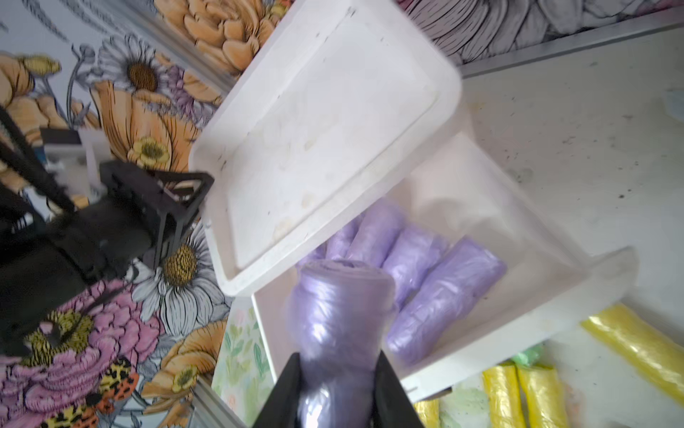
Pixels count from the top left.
### Give me the longest visible dimension of the purple roll seen at (469, 269).
approximately 4.1 inches

### Find the distance between the purple roll seen at (469, 269) and the camera.
approximately 7.1 inches

### Give me the range from the camera to the yellow roll seen at (499, 378).
approximately 10.8 inches

